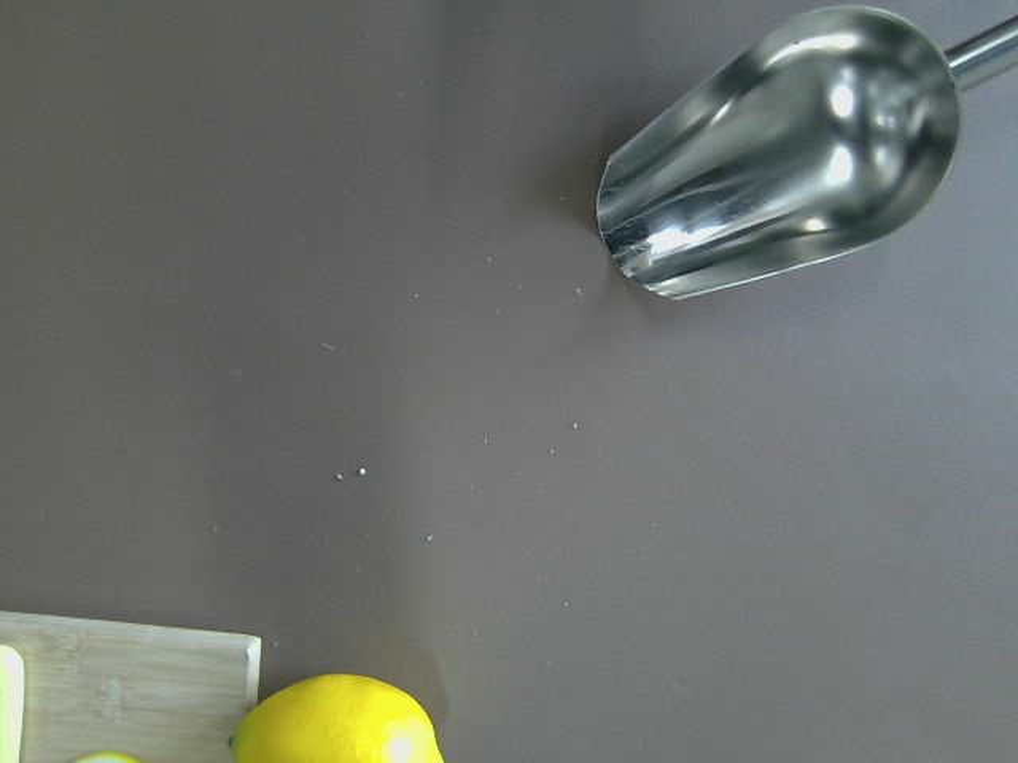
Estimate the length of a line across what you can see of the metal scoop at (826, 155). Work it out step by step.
Real size ≈ 9.8 cm
Edge pixels: (751, 48), (884, 237)
Size in pixels = √((884 - 751)² + (237 - 48)²) = 231 px
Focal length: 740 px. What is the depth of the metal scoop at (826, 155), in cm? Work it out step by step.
Distance = focal length × real size / size in pixels = 740 × 9.8 / 231 = 31.4 cm
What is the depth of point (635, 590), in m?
0.359
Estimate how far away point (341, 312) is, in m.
0.343
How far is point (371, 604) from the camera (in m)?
0.356
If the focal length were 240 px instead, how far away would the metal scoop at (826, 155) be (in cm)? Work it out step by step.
Distance = focal length × real size / size in pixels = 240 × 9.8 / 231 = 10.2 cm
